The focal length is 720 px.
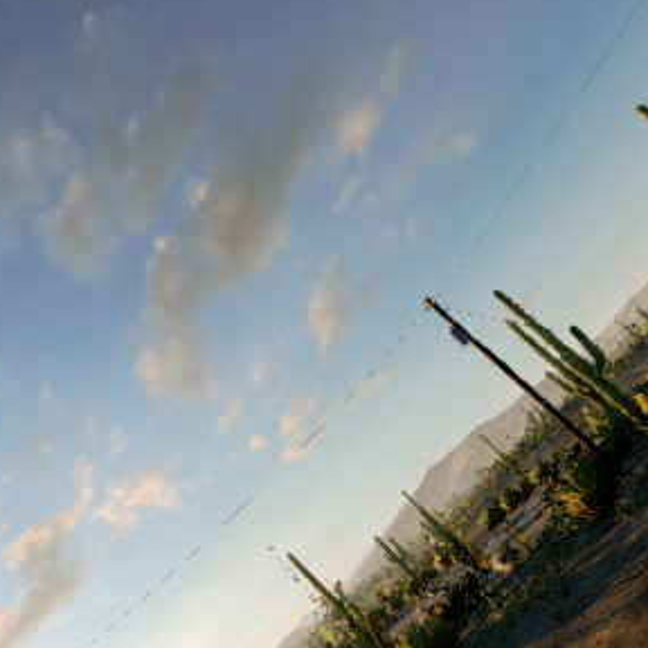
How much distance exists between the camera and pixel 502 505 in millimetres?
62135

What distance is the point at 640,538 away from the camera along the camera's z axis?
15232 mm

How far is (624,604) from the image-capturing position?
38.5ft

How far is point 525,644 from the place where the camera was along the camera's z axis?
14.7 m

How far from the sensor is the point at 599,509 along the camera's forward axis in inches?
802

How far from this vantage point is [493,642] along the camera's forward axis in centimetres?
1644

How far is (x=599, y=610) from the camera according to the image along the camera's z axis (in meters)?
12.6

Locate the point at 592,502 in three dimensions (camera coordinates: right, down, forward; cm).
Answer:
(752, 517, 1994)

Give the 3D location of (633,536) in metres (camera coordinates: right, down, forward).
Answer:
(6.92, 4.87, 15.83)

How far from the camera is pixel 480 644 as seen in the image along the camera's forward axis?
18876mm

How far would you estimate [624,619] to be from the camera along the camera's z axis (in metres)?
10.9
